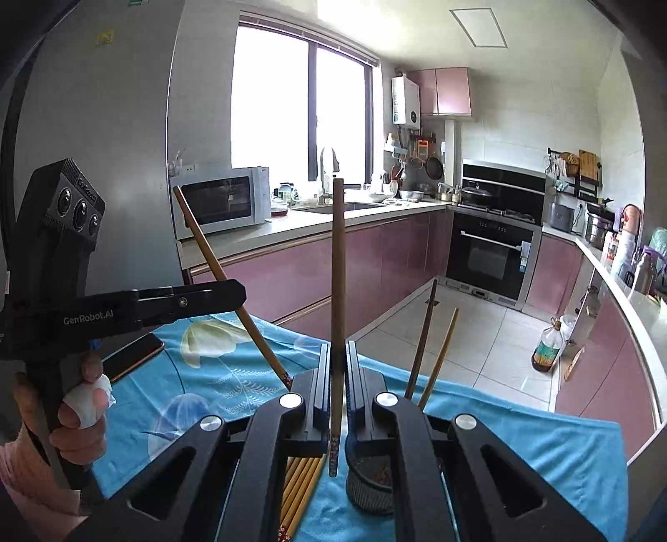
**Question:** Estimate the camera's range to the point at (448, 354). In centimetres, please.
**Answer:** Its depth is about 146.8 cm.

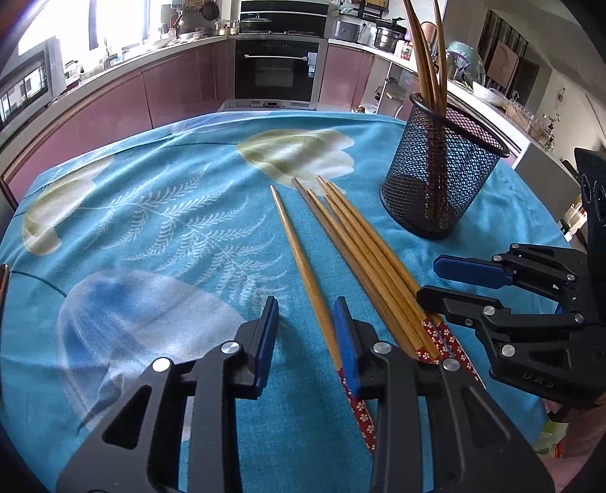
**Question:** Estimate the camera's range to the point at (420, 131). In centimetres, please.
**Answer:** Its depth is about 13.4 cm.

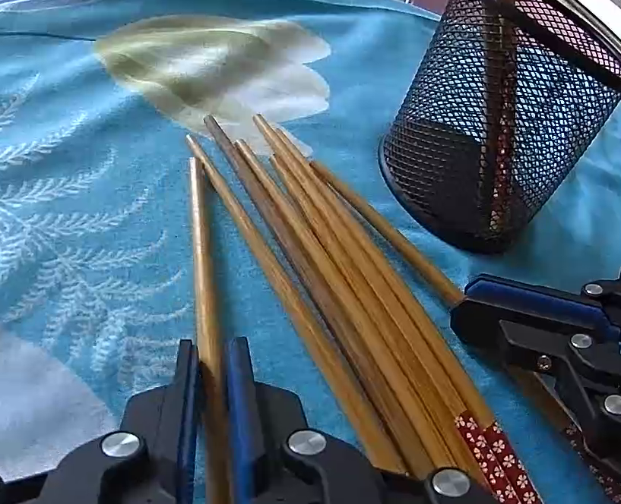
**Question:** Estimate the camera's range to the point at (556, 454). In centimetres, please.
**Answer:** Its depth is about 14.6 cm.

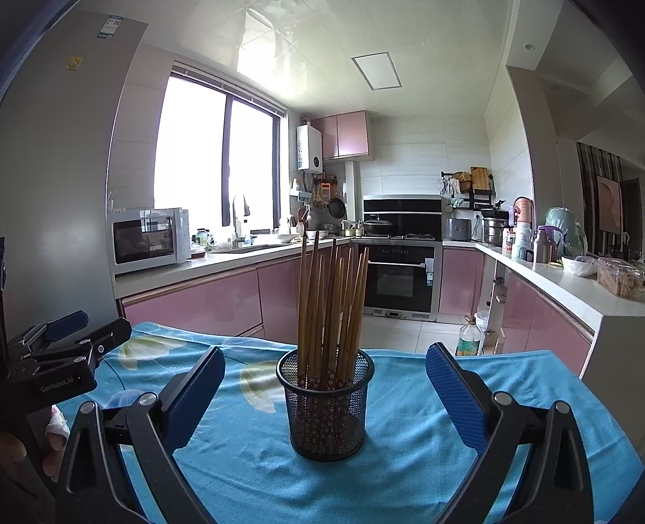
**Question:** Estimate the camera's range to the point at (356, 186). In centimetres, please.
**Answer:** Its depth is about 281.2 cm.

